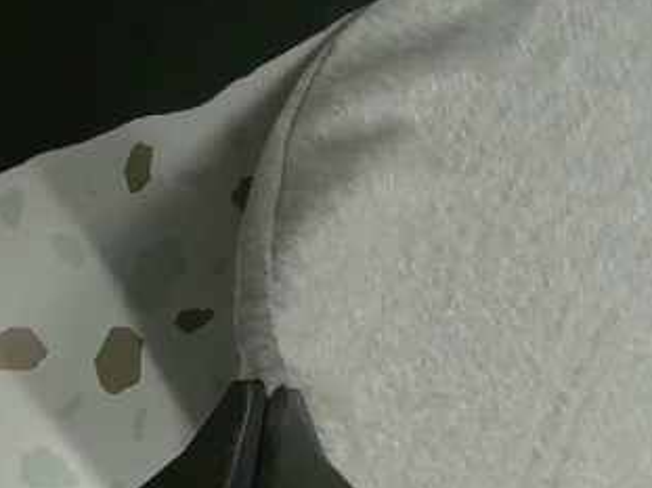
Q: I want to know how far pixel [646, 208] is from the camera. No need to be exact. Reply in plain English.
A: Around 40 centimeters.
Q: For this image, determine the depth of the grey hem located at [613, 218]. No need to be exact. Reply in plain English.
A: Close to 38 centimeters.
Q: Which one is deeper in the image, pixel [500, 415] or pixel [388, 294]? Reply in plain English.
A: Pixel [500, 415] is the more distant one.
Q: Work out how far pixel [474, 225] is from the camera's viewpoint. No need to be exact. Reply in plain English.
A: 32 centimeters, roughly.
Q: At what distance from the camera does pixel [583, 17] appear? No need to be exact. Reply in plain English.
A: I'd estimate 33 centimeters.
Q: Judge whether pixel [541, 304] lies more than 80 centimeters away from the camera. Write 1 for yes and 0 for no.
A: 0
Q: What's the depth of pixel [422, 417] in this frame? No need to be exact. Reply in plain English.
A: I'd say 34 centimeters.
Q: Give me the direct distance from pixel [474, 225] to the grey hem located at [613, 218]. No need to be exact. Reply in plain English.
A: I'd say 9 centimeters.
